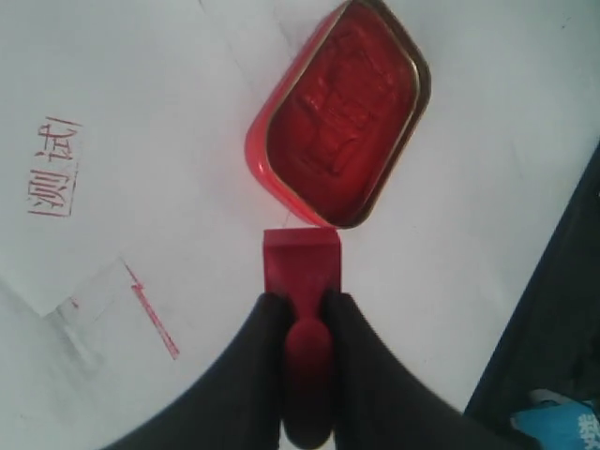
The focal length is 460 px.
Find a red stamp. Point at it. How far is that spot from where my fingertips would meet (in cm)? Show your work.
Where the fingertips would meet: pixel (304, 327), depth ≈ 12.0 cm
Red stamp: pixel (52, 178), depth ≈ 18.9 cm
Forward = object depth − fingertip depth = 18.9 − 12.0 = 6.9 cm
Right of the fingertips ≈ -10.1 cm
Down from the fingertips ≈ -4.2 cm
Total distance = √(forward² + right² + down²) = √(6.9² + (-10.1)² + (-4.2)²) = 12.9 cm
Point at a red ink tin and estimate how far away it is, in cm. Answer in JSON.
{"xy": [328, 136], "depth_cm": 26.0}
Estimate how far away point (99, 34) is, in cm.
20.2
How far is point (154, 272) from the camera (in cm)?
21.1
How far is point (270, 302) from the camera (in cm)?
10.8
